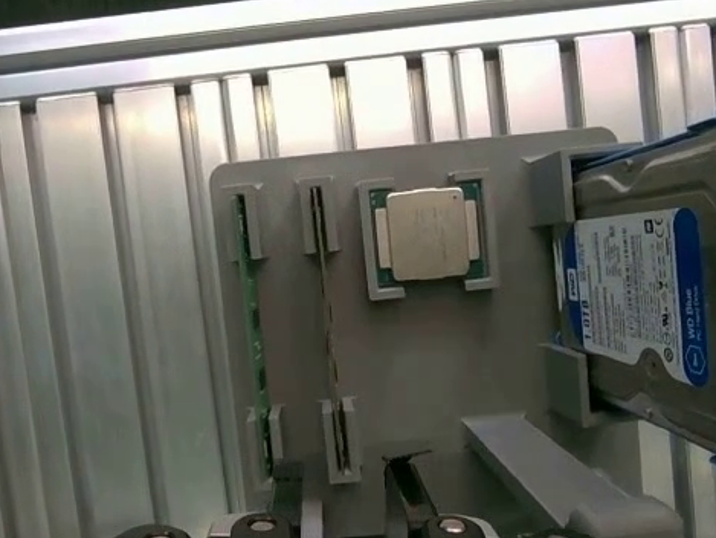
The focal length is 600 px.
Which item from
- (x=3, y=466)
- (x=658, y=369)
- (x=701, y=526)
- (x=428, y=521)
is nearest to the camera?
(x=428, y=521)

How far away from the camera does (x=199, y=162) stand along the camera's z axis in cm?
30.6

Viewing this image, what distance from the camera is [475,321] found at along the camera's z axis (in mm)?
311

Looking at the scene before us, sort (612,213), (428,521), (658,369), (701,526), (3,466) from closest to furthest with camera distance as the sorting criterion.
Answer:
(428,521)
(658,369)
(612,213)
(3,466)
(701,526)

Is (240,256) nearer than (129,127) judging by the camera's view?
Yes

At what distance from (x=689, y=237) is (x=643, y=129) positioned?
15.2 centimetres

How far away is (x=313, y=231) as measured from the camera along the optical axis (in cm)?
28.1

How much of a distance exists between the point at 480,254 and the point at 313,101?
4.50 inches

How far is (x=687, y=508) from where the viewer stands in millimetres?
330

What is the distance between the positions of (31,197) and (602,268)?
0.903ft

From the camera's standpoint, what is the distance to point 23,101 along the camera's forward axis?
0.299 metres

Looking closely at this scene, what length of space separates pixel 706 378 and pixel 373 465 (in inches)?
6.44

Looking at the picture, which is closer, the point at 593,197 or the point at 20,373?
the point at 593,197

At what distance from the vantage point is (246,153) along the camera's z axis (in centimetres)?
30.7

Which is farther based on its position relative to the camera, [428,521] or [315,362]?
[315,362]

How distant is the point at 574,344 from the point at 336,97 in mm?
171

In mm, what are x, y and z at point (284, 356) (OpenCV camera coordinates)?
(-37, 44, 302)

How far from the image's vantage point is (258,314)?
29.6cm

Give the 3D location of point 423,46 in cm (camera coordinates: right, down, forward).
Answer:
(3.3, -11.4, 31.5)

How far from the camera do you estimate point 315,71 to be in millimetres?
310

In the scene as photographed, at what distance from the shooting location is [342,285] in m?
0.304

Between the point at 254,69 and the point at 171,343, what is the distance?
14.7cm

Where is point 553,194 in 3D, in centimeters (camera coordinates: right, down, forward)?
(9.0, -3.4, 28.7)
